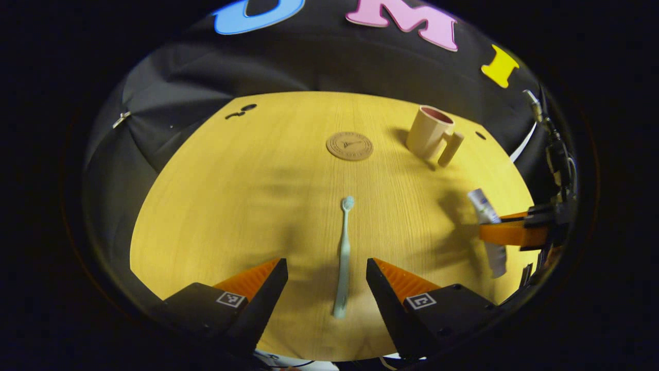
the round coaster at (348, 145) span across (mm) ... 90
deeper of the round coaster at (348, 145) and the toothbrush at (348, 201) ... round coaster
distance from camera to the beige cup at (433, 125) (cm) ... 23
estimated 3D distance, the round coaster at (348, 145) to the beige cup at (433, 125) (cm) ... 17
